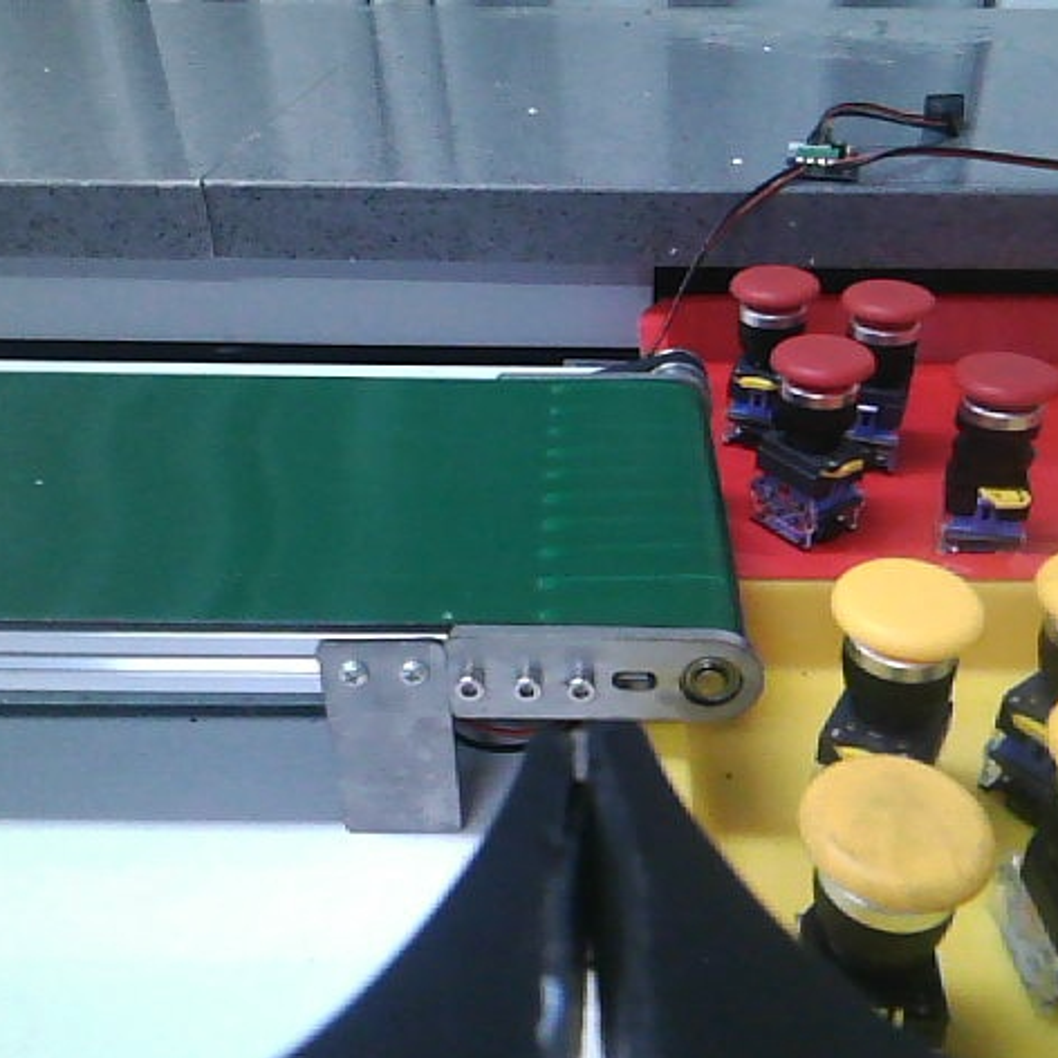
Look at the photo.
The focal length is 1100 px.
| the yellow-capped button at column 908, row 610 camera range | 11.0 inches |
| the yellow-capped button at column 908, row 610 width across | 1.5 inches |
